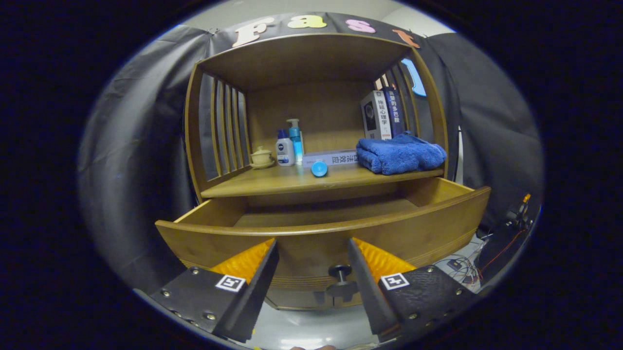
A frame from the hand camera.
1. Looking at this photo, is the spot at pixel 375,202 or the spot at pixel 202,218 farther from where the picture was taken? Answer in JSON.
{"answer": "spot at pixel 375,202"}
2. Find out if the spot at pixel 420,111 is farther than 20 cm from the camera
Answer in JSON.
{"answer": true}
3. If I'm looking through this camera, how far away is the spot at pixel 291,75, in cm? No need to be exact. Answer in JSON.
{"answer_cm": 42}
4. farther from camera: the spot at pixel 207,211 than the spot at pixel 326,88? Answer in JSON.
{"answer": false}
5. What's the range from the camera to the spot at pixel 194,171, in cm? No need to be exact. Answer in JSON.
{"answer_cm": 27}
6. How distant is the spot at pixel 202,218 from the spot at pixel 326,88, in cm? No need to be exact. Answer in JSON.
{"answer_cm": 62}
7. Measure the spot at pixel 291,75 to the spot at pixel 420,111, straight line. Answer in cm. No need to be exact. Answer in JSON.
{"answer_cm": 65}
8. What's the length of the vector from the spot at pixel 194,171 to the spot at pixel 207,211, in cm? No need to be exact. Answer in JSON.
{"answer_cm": 10}
